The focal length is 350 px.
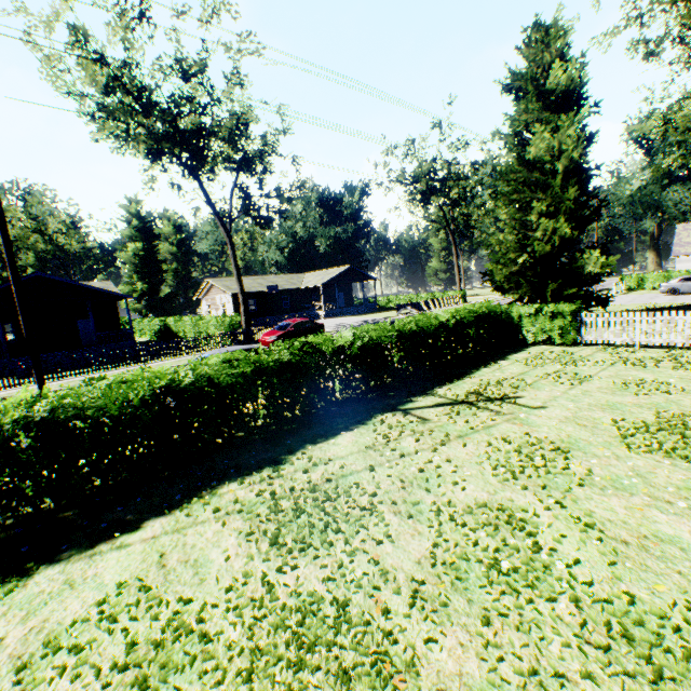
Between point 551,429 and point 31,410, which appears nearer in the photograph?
point 31,410

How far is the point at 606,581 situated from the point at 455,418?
471cm

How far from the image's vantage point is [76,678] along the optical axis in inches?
124

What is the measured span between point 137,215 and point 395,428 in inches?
2895

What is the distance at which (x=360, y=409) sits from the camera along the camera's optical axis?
9.52 meters

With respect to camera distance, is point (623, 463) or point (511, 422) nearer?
point (623, 463)

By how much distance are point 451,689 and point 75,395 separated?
646 centimetres

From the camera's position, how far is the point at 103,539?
5109mm

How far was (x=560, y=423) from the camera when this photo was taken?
24.2 feet

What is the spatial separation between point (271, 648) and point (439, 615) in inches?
64.3

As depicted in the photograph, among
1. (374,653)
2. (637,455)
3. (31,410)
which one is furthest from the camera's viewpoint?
(637,455)

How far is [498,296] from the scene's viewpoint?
2215 inches

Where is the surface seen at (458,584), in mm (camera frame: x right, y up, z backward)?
(1218, -2582, -3730)

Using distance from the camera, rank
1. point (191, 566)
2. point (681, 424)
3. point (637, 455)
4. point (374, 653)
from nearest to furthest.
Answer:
point (374, 653) → point (191, 566) → point (637, 455) → point (681, 424)

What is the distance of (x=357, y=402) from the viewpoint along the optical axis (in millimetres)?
10188

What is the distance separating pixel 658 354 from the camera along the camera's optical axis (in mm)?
11953

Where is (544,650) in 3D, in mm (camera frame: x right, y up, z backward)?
(1726, -2643, -2994)

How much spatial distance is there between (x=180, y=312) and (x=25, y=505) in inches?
3022

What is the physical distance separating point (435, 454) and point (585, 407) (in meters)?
4.20

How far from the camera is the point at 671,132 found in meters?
33.3

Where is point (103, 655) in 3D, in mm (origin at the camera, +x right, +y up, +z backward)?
(-2350, -3009, -3350)

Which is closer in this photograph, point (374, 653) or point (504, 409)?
point (374, 653)

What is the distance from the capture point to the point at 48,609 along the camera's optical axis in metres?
3.96
